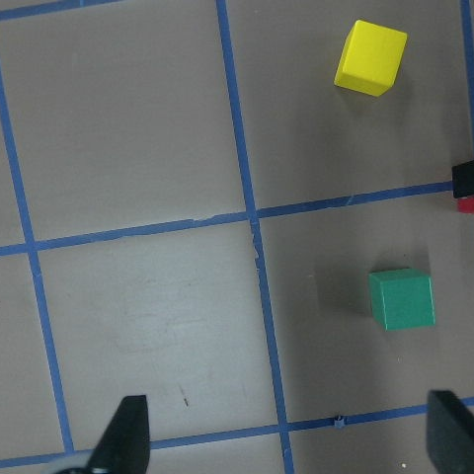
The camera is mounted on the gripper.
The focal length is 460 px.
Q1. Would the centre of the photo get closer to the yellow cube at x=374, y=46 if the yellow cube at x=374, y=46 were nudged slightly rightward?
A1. no

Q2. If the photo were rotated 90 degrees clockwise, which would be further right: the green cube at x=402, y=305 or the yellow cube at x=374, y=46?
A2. the yellow cube

